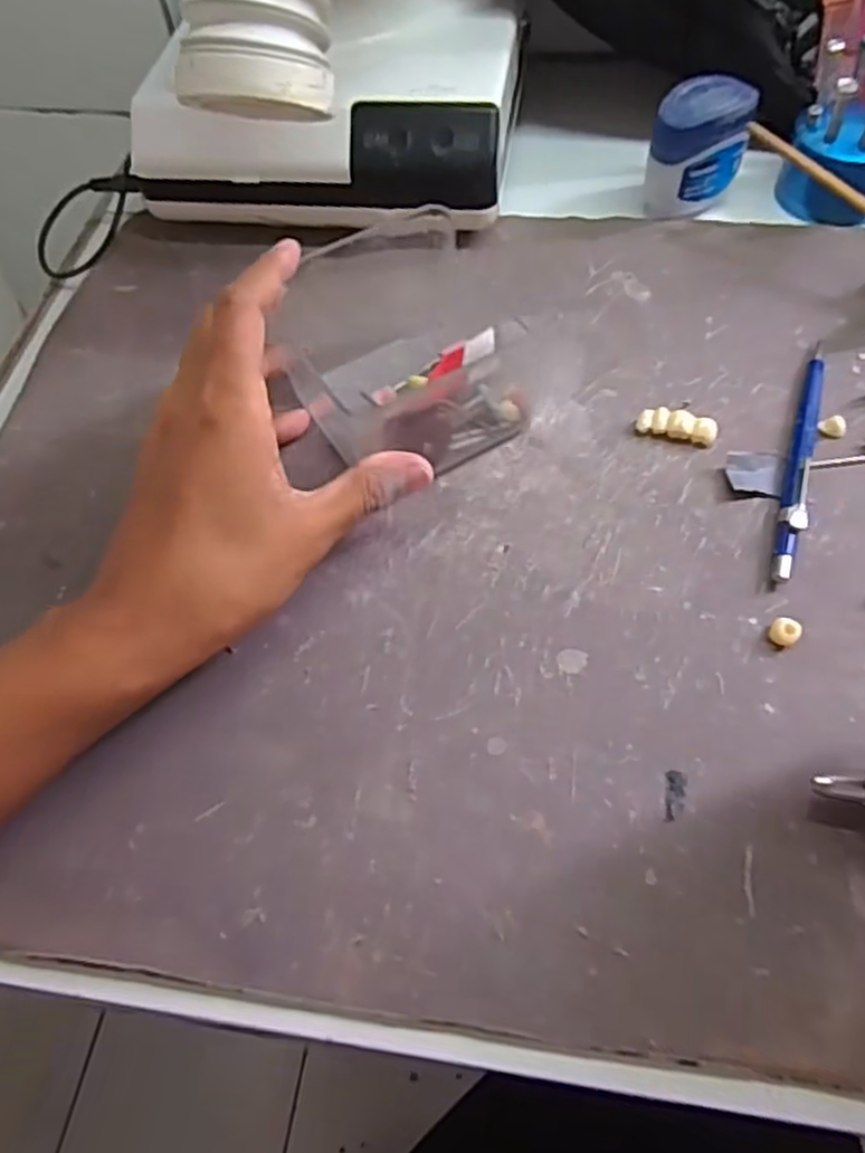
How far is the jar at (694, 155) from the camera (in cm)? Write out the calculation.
Edge pixels: (716, 75), (675, 218)
Physical size parallel to the image plane ≈ 7.8 cm
Size in pixels = √((716 − 675)² + (218 − 75)²) = 149 px
Focal length ≈ 790 px
Distance = focal length × physical size / size in pixels = 790 × 7.8 / 149 = 41.4 cm
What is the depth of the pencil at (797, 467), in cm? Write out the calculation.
Edge pixels: (816, 351), (785, 583)
Physical size parallel to the image plane ≈ 9.9 cm
Size in pixels = √((816 − 785)² + (583 − 351)²) = 234 px
Distance = focal length × physical size / size in pixels = 790 × 9.9 / 234 = 33.4 cm
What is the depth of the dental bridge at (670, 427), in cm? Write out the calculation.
Edge pixels: (636, 418), (718, 435)
Physical size parallel to the image plane ≈ 3.7 cm
Size in pixels = √((718 − 636)² + (435 − 418)²) = 84 px
Distance = focal length × physical size / size in pixels = 790 × 3.7 / 84 = 34.8 cm
